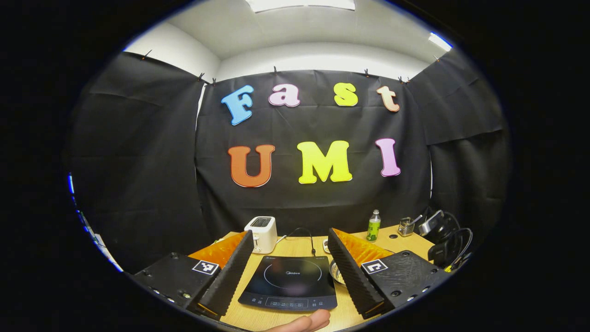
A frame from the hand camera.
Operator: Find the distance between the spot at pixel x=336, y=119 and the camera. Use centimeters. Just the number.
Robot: 91.3
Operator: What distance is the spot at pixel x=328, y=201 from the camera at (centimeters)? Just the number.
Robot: 86.4
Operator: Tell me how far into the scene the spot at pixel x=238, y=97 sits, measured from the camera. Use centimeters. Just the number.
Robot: 95.7
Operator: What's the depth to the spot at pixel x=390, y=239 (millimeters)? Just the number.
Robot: 564
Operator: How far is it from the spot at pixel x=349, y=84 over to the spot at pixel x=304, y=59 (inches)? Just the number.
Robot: 20.2
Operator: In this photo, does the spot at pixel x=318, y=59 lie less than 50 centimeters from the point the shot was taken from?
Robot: no
